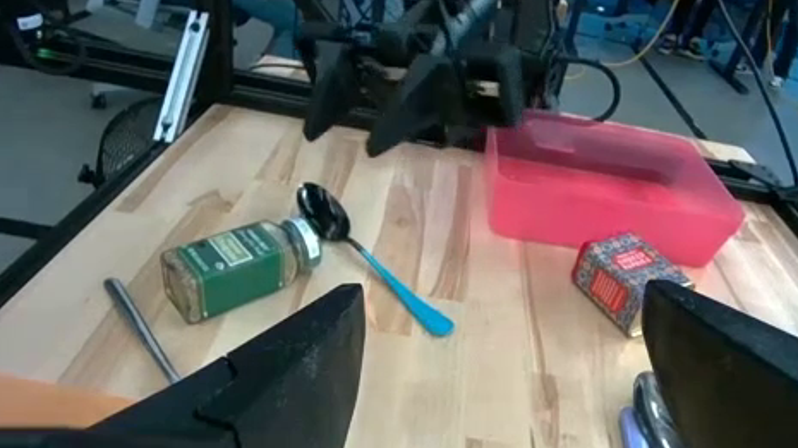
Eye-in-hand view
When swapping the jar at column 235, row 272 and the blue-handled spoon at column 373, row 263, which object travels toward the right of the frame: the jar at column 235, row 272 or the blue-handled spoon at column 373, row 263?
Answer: the jar
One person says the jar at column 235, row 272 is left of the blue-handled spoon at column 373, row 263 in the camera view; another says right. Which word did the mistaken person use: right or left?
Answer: right
